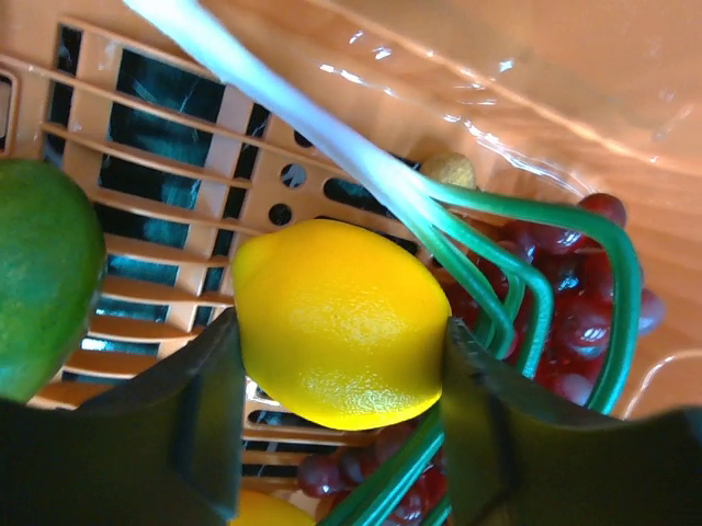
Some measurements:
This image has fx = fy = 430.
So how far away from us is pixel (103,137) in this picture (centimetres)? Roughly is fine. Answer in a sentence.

The camera sees pixel (103,137) at a depth of 14 cm.

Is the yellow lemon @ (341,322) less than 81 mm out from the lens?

No.

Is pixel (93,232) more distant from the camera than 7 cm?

Yes.

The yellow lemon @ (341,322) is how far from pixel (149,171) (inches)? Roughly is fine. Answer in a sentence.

Going straight from pixel (149,171) to the yellow lemon @ (341,322) covers 3 in.

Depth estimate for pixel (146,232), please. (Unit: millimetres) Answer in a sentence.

The distance from the camera to pixel (146,232) is 156 mm.

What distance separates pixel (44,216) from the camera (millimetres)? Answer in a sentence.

In this image, the depth of pixel (44,216) is roughly 110 mm.

